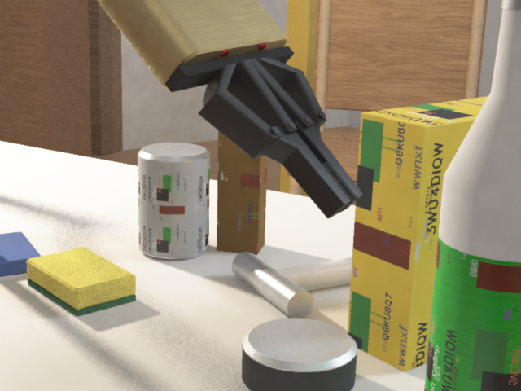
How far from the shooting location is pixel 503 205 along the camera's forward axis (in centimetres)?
47.3

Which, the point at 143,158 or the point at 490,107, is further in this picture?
the point at 143,158

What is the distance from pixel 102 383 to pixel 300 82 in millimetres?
304

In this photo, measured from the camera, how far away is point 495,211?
0.475 m

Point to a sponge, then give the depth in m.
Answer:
[80, 281], 0.765 m

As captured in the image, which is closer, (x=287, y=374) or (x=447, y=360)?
(x=447, y=360)

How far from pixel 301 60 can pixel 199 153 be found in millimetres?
2020

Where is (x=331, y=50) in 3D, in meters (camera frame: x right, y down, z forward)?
(0.184, -0.372, 2.243)

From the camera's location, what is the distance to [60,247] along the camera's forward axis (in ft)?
3.036

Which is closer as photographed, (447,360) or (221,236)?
(447,360)

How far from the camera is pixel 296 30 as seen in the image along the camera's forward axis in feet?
9.308

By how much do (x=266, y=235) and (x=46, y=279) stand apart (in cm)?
28.4

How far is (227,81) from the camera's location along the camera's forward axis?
0.412 m

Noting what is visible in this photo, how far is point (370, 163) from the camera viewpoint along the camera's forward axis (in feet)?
2.189

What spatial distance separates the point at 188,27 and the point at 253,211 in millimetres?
508

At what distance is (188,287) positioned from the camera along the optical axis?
828 mm

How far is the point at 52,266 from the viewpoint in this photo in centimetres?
79.7

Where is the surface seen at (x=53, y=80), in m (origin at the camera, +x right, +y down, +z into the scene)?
(-0.757, -0.421, 3.181)
